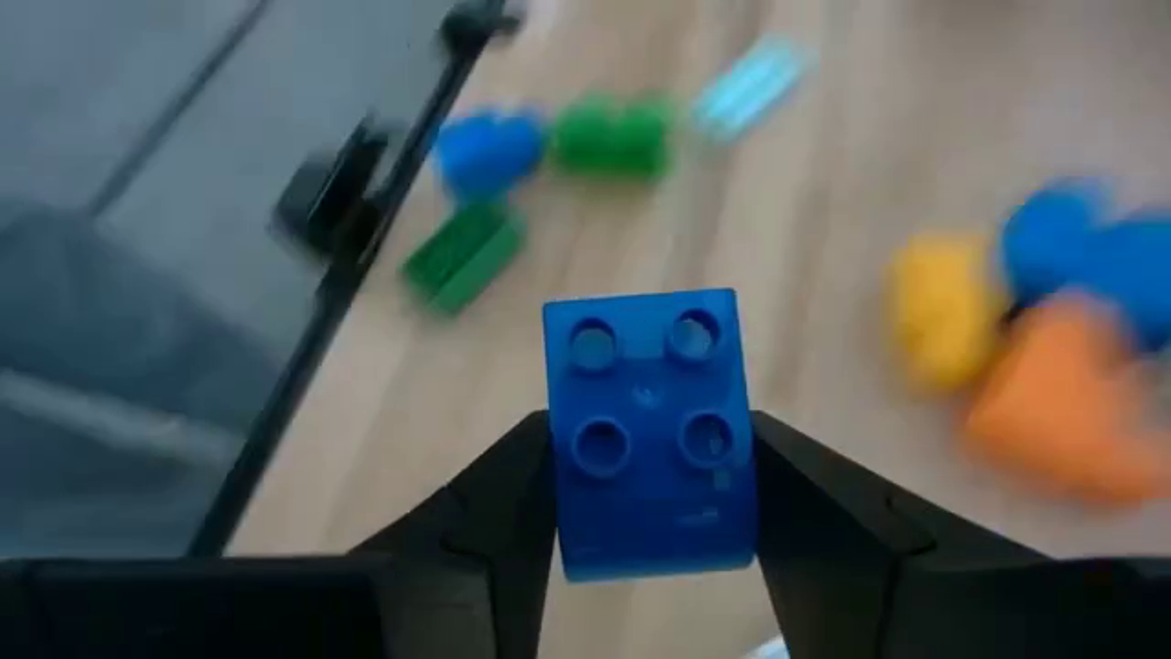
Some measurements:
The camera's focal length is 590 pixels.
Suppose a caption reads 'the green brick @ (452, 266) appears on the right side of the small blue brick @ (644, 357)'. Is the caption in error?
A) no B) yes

B) yes

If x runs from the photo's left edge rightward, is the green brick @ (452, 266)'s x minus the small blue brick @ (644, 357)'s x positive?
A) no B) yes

A) no

